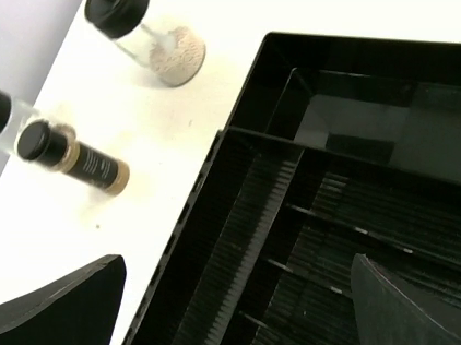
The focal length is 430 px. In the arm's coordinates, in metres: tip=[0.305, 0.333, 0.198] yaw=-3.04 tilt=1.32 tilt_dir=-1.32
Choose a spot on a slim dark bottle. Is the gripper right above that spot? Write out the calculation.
Slim dark bottle: pixel (80, 159)
Spot straight below the gripper: (377, 330)
Gap right in the picture: about -0.256 m
Gap up in the picture: about 0.174 m
Picture right, in the arm's axes = (cos(yaw), sin(yaw)) = (cos(-3.04), sin(-3.04)) = (-0.995, -0.101)
Picture up, in the arm's axes = (-sin(yaw), cos(yaw)) = (0.101, -0.995)
Move = gap right * picture right + gap up * picture up = -0.256 * (-0.995, -0.101) + 0.174 * (0.101, -0.995) = (0.272, -0.147) m
Goal = tip + move = (0.305, 0.333) + (0.272, -0.147) = (0.577, 0.186) m
Distance to move = sqrt(0.272^2 + (-0.147)^2) = 0.309 m
Lined up (within 0.02 m)? 0.309 >= 0.02, so no
